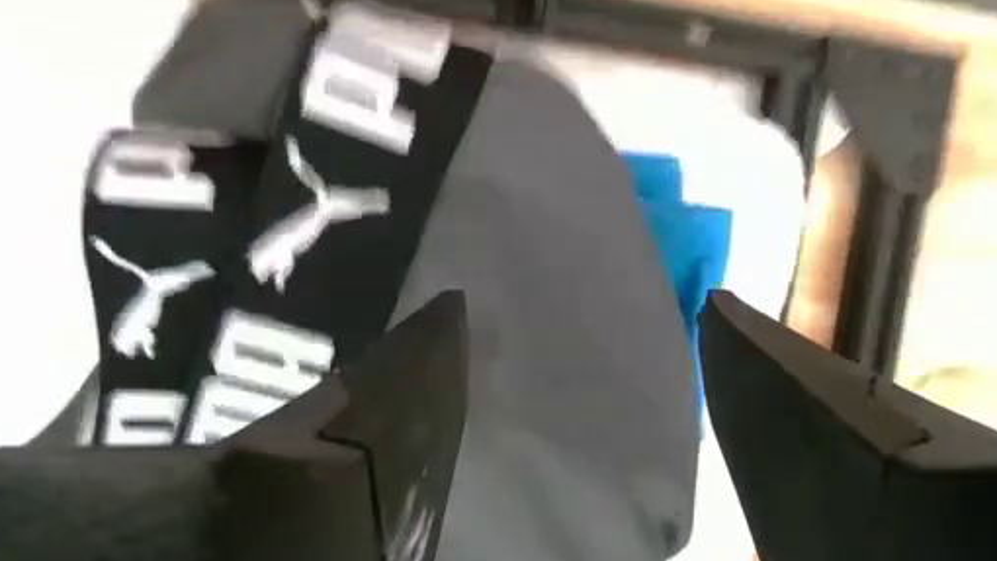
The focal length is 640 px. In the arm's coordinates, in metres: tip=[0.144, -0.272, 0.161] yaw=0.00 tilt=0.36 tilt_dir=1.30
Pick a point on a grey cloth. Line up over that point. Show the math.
Grey cloth: pixel (581, 302)
Where the gripper would land: (530, 275)
Error right in the image ≈ 0.015 m
Error up in the image ≈ -0.008 m
Image right, in the arm's axes = (cos(yaw), sin(yaw)) = (cos(0.00), sin(0.00)) = (1.000, 0.000)
Image up, in the arm's axes = (-sin(yaw), cos(yaw)) = (0.000, 1.000)
Move = error right · image right + error up · image up = 0.015 · (1.000, 0.000) + (-0.008) · (0.000, 1.000) = (0.015, -0.008) m
Target = tip + move = (0.144, -0.272) + (0.015, -0.008) = (0.159, -0.280) m
Length of the move = √(0.015² + (-0.008)²) = 0.017 m
Lined up before the move (within 0.02 m)? 0.017 < 0.02, so yes
